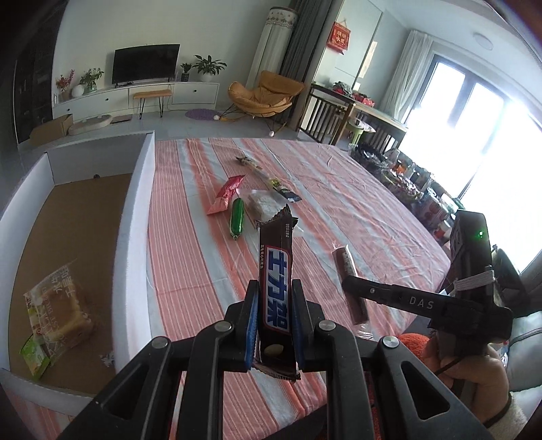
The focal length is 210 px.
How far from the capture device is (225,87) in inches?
89.64

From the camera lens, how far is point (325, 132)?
209.6 centimetres

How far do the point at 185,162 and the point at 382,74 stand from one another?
3.583 meters

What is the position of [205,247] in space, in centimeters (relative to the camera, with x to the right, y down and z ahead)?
(-11.1, 2.4, 32.2)

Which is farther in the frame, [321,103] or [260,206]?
[321,103]

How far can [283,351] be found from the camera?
0.298 ft

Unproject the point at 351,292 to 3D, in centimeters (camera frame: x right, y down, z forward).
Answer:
(8.0, 6.1, 19.8)

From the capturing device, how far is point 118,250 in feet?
0.548

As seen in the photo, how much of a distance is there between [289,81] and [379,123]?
1.610 metres

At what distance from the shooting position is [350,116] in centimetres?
180.5

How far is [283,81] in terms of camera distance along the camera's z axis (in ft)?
6.721

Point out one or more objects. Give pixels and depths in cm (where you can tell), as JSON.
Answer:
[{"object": "bread packet", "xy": [59, 308]}, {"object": "striped tablecloth", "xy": [189, 271], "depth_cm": 28.6}, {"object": "cluttered side table", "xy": [406, 179], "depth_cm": 87.6}, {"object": "red packet", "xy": [225, 195], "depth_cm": 38.6}, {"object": "white-walled cardboard box", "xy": [133, 237], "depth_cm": 20.5}, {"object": "small green packet", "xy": [32, 355]}]

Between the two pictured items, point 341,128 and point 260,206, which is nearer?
point 260,206

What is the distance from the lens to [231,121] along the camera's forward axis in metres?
2.145

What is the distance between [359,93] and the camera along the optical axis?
233.4cm

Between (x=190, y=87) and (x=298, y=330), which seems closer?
(x=298, y=330)

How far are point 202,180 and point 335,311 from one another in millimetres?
379

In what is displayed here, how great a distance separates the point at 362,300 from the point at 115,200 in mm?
453
